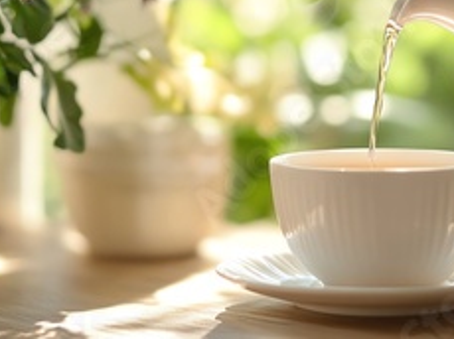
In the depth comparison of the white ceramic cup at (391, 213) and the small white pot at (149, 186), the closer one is the white ceramic cup.
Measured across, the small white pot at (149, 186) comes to 10.0 cm.
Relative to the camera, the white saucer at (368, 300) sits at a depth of 96.1 cm.
